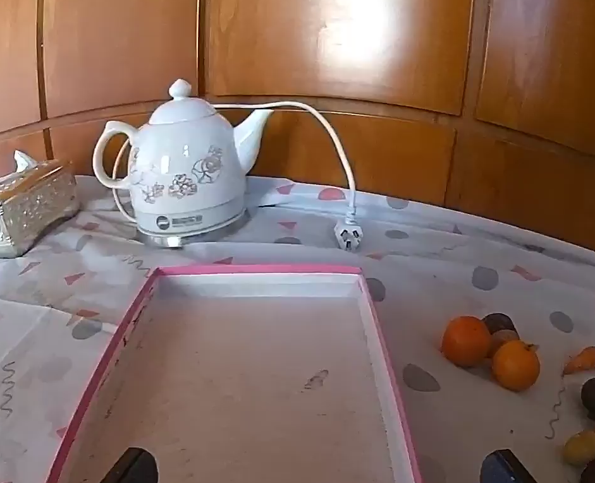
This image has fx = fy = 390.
[request] Work out how far the surface at (443, 238) is from the camera's viewpoint. Give it in meters. Roughly is fine.
[reply] 0.48 meters.
[request] Who's farther from the camera here, the surface at (571, 455) or the surface at (488, 78)?
[reply] The surface at (488, 78).
[request] Tell me how far it is between the surface at (488, 78) and the surface at (21, 206). Give it in meters. Roughly is fine.
[reply] 0.66 meters.
[request] Estimate depth: the surface at (361, 132). Give it in meters. Roughly is fine.
[reply] 0.53 meters.
[request] depth from camera for the surface at (558, 467)
Give it in meters. Roughly is fine.
[reply] 0.18 meters.
